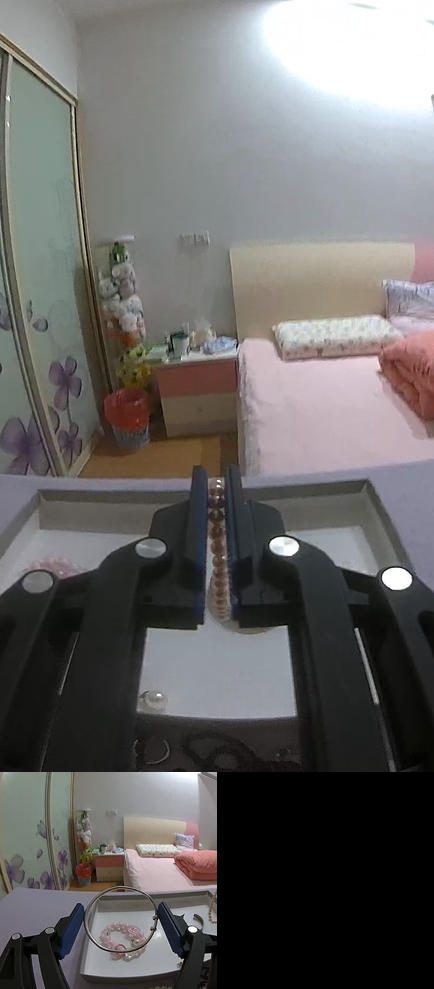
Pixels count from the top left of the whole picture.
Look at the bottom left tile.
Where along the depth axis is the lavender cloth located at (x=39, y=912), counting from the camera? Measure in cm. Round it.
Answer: Somewhere near 30 cm.
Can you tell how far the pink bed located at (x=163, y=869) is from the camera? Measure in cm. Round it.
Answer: Depth: 130 cm.
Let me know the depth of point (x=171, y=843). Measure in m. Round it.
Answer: I'd say 1.98 m.
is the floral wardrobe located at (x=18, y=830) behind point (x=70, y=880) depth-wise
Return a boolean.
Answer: false
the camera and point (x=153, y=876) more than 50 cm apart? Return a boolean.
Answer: true
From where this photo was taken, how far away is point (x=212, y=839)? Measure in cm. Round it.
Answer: Around 191 cm.
